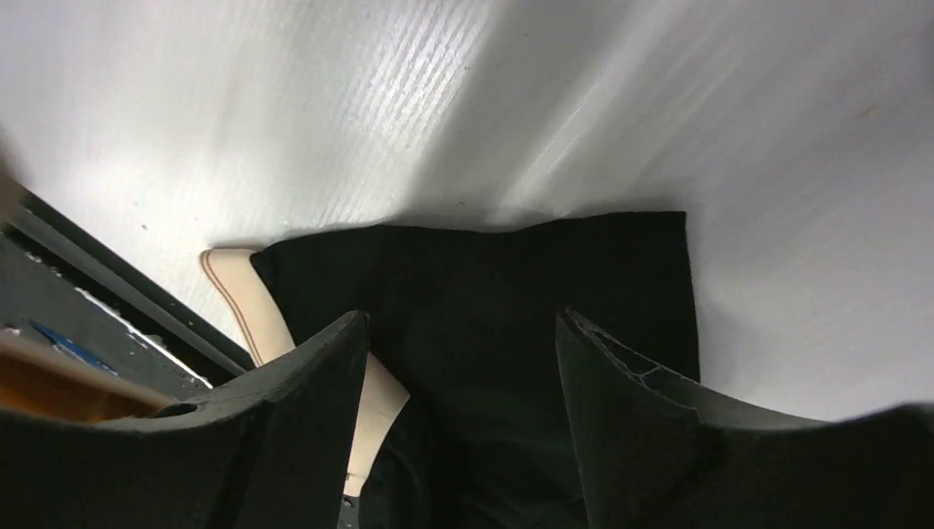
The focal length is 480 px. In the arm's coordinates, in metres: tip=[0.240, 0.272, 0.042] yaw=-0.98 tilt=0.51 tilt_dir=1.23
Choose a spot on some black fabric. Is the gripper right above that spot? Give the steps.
Black fabric: pixel (462, 292)
Going straight down, the gripper lands at: (487, 274)
Offset right in the picture ~ -0.010 m
Offset up in the picture ~ -0.010 m
Picture right, in the arm's axes = (cos(yaw), sin(yaw)) = (cos(-0.98), sin(-0.98)) = (0.557, -0.830)
Picture up, in the arm's axes = (-sin(yaw), cos(yaw)) = (0.830, 0.557)
Move = offset right * picture right + offset up * picture up = -0.010 * (0.557, -0.830) + (-0.010) * (0.830, 0.557) = (-0.014, 0.003) m
Target = tip + move = (0.240, 0.272) + (-0.014, 0.003) = (0.226, 0.275) m
Length of the move = sqrt((-0.014)**2 + 0.003**2) = 0.014 m
Lined up (within 0.02 m)? 0.014 < 0.02, so yes
